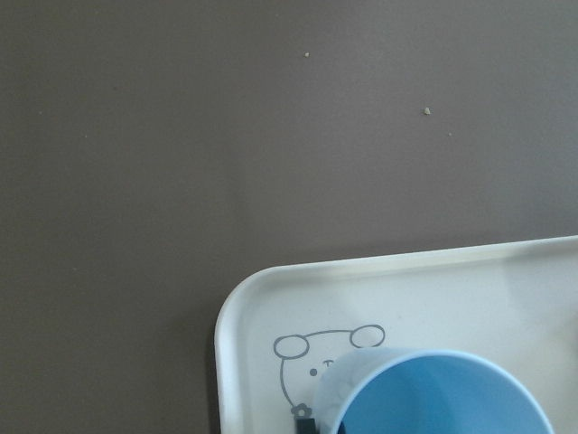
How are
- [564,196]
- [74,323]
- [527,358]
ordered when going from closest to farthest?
[74,323]
[527,358]
[564,196]

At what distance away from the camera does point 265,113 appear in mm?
242

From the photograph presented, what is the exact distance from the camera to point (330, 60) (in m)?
0.252

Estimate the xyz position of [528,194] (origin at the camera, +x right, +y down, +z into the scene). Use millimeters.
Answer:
(144, -15, 253)

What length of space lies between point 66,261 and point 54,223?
0.069 feet

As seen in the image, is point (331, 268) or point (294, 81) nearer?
point (331, 268)

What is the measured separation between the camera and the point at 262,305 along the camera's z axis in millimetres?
219

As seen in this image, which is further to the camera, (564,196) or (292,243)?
(564,196)

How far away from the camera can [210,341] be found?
0.217 metres

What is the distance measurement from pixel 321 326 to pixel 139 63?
0.178m

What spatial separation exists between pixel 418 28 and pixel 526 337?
195mm

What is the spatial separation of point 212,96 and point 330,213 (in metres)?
0.095

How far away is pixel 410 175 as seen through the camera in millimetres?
246

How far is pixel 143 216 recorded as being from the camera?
0.734 feet

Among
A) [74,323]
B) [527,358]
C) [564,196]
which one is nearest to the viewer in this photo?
[74,323]

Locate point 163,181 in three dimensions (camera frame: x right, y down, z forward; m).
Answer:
(-0.068, -0.021, 0.228)

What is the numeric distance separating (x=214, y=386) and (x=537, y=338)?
181 mm

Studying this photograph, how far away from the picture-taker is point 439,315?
0.761 feet

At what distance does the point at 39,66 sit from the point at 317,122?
157 mm

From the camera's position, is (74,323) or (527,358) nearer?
(74,323)

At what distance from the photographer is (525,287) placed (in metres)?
0.241

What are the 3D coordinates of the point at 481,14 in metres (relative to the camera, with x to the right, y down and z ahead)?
(0.124, -0.133, 0.270)

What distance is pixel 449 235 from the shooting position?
24.2cm
